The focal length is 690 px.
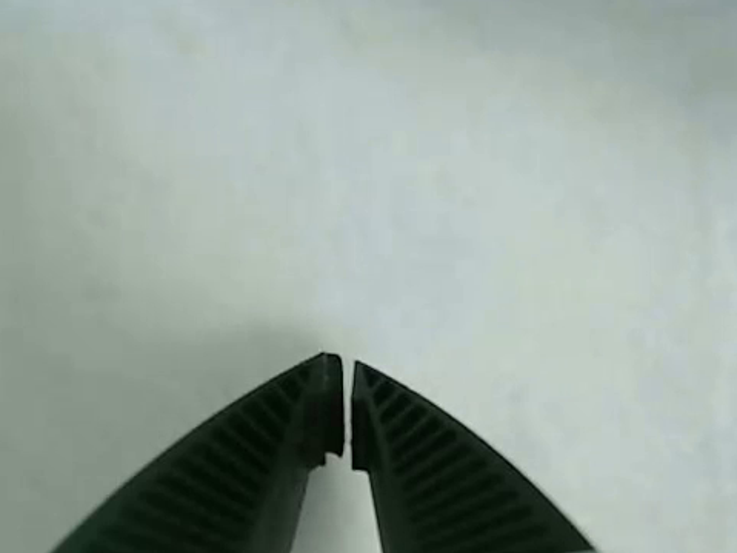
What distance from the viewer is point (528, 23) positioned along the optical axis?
0.474ft

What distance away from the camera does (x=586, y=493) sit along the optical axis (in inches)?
5.25

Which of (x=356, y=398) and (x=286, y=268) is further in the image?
(x=286, y=268)

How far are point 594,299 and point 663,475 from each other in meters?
0.04

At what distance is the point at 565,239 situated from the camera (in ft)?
0.46

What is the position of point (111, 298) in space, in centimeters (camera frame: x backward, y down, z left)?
(-14.0, 0.4, 5.1)

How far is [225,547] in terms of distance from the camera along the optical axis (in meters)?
0.08

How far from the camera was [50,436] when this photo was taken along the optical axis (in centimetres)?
13.7

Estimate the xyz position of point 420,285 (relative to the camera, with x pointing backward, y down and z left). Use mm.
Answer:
(-139, 2, -11)

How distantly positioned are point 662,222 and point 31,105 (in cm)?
13.1

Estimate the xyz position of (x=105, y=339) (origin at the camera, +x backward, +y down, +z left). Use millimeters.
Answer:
(-139, 12, 52)

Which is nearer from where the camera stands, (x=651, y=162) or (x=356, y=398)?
(x=356, y=398)

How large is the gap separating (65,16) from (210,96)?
35 millimetres

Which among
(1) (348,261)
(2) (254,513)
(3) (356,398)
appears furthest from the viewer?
(1) (348,261)

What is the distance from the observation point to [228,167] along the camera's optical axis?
142 mm

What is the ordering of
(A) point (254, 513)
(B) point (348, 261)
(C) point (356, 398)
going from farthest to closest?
(B) point (348, 261) > (C) point (356, 398) > (A) point (254, 513)

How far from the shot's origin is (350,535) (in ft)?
0.44

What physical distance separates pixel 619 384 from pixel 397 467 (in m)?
0.06

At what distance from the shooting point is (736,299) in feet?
0.45

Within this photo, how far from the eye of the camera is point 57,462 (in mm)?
136

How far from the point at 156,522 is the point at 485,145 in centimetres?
9.4

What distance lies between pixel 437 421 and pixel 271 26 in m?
0.09

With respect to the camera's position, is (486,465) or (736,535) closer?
(486,465)
